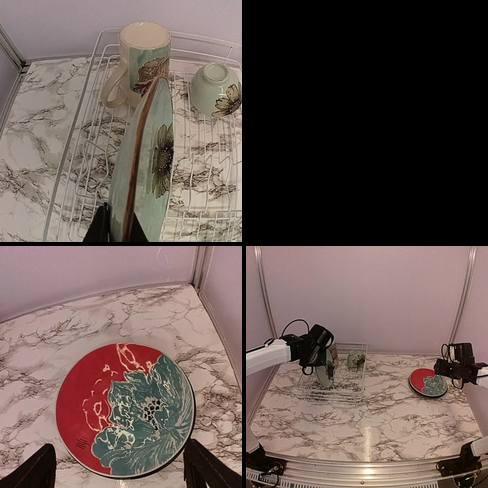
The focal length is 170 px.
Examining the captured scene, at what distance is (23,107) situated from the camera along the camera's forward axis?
1.277 feet

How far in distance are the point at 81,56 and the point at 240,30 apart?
42.9cm

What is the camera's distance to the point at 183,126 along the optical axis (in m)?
0.333

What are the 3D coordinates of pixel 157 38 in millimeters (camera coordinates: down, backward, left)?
(-115, -216, -52)

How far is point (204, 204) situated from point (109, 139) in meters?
0.223

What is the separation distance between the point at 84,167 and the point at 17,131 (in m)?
0.196

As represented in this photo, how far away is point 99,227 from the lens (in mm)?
67

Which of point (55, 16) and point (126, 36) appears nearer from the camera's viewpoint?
point (126, 36)

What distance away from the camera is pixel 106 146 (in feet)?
1.073

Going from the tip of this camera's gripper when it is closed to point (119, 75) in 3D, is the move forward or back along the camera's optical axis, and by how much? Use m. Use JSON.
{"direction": "forward", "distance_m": 0.164}

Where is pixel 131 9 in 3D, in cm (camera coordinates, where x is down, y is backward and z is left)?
(-24.9, -32.4, -2.5)

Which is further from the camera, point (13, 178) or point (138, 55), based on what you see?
point (13, 178)

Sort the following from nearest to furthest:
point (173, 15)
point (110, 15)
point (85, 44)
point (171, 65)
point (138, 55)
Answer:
1. point (138, 55)
2. point (173, 15)
3. point (110, 15)
4. point (171, 65)
5. point (85, 44)

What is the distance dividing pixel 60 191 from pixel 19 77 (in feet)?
1.258

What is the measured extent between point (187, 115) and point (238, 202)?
0.213m

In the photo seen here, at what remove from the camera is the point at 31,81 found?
1.390ft

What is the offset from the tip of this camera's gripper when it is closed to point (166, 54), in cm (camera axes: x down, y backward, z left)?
(-14.9, -13.2, -6.7)

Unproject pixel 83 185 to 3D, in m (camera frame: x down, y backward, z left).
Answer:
(0.120, -0.298, 0.070)

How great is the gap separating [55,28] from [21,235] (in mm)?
502

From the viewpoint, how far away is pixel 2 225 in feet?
0.862

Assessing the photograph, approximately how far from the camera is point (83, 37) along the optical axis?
40.7cm

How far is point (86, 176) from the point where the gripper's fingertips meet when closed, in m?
0.228

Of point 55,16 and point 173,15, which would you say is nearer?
point 173,15

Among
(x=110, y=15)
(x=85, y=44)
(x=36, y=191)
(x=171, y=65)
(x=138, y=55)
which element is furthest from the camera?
(x=85, y=44)

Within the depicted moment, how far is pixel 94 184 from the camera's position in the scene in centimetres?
29.7

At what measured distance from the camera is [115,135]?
0.336 m

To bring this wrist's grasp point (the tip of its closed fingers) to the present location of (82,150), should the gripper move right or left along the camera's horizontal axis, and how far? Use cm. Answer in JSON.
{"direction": "left", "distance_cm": 7.5}
